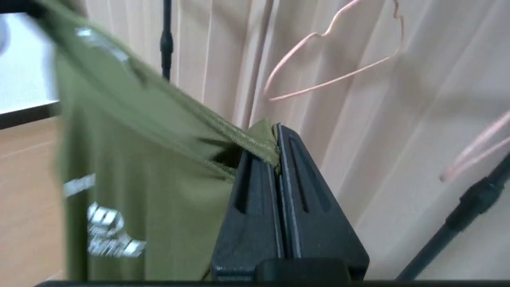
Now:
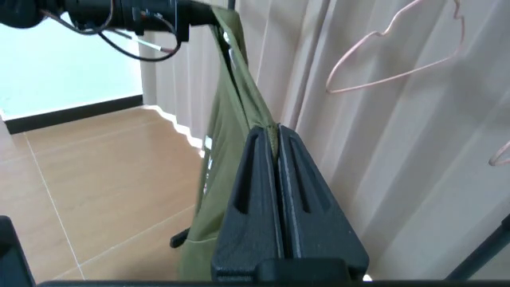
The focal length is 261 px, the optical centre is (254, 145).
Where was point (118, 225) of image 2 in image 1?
[55, 248]
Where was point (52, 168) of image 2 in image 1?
out of view
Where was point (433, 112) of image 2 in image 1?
[379, 108]
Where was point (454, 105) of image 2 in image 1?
[398, 101]
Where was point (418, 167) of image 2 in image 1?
[368, 162]
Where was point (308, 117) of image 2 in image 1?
[260, 117]
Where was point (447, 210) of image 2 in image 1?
[396, 202]
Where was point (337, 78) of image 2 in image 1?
[285, 77]
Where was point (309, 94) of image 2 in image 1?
[259, 93]
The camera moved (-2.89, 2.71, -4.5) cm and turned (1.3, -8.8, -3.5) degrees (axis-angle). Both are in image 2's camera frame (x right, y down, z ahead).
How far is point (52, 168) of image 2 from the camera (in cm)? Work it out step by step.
Same point in image 1: out of view, so can't triangulate
Depth ≈ 130.8 cm
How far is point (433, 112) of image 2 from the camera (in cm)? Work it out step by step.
Same point in image 1: (379, 108)
Lens distortion: small
Corrected for the turn = (379, 108) rotated by (-1.3, 8.8, 3.5) degrees = (434, 121)
Disparity in y = 121 - 112 = 9 px, too small to triangulate
Depth ≈ 66.1 cm
